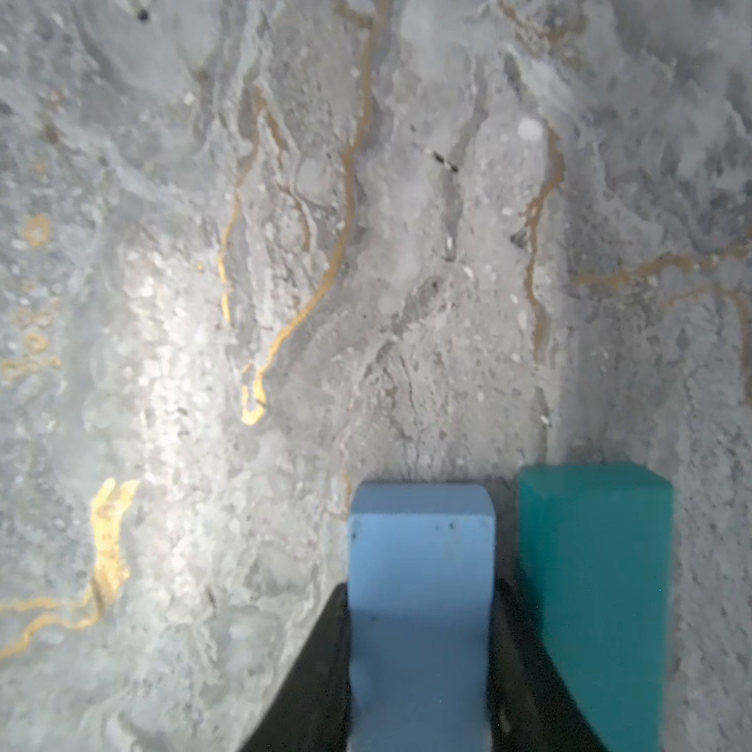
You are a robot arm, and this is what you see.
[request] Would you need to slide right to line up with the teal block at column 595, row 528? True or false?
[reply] true
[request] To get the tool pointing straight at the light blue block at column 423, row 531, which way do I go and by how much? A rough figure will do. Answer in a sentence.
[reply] Correction is 1 mm to the left and 29 mm up.
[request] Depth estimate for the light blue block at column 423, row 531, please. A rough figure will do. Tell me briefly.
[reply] 77 mm.
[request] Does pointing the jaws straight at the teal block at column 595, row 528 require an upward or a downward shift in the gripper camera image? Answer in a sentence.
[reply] It has to go up to point at the teal block at column 595, row 528.
